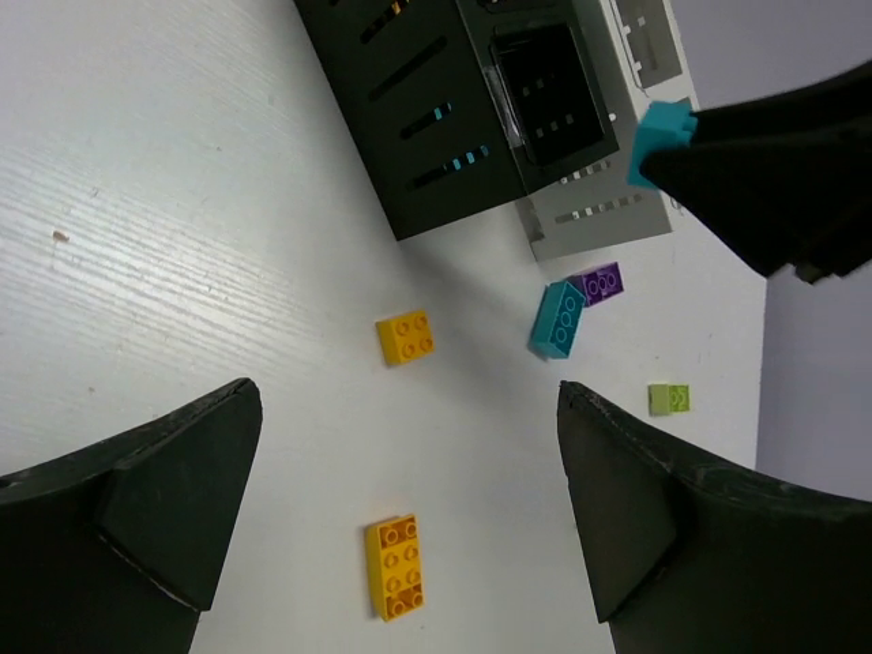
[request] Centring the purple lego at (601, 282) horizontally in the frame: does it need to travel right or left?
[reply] left
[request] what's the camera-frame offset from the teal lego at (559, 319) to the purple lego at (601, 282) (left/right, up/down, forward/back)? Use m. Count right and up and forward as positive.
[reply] 0.052, 0.037, 0.043
